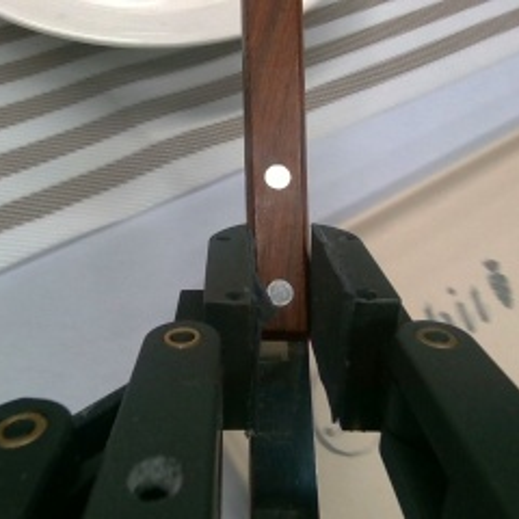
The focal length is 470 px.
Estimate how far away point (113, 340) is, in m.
0.159
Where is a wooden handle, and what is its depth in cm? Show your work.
Pixel: (275, 117)
Opposite edges: (248, 170), (304, 168)
Apparent span = √((304 − 248)² + (170 − 168)²) = 56 px
Real span ≈ 1.2 cm
Distance from the camera = focal length × real span ÷ apparent span = 470 × 1.2 ÷ 56 = 10.1 cm
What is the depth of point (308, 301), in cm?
9.6
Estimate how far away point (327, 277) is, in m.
0.088
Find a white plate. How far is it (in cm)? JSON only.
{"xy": [120, 22], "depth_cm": 18.2}
